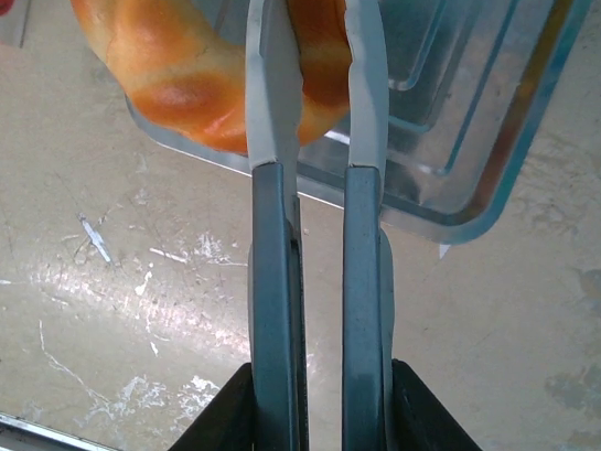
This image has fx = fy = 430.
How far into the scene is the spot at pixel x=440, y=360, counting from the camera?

31.3 cm

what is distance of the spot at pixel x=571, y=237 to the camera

29.8 cm

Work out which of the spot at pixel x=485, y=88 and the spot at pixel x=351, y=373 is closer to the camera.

the spot at pixel x=351, y=373

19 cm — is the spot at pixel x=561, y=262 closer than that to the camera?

no

